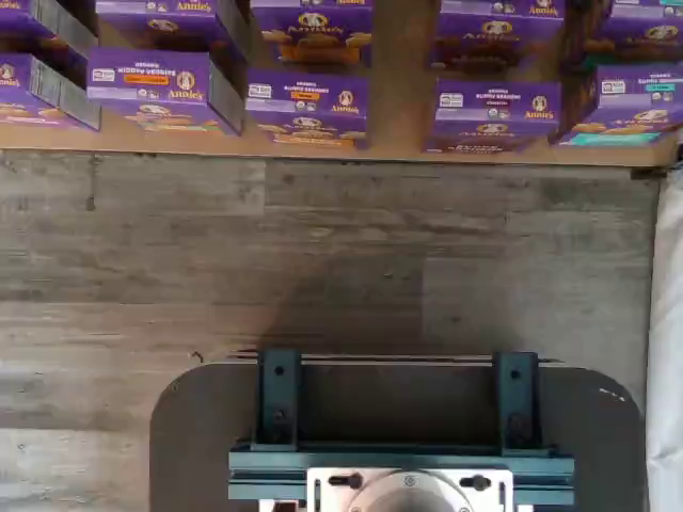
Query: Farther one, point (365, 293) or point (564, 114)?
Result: Point (365, 293).
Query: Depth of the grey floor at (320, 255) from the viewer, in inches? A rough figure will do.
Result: 40 inches.
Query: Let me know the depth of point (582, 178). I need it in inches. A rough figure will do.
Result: 39 inches.
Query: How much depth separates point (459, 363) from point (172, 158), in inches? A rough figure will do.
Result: 13 inches.
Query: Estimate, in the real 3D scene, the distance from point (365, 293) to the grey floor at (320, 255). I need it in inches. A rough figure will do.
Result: 4 inches.
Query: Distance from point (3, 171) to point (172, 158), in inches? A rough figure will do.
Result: 10 inches.
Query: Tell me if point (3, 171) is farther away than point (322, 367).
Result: Yep.
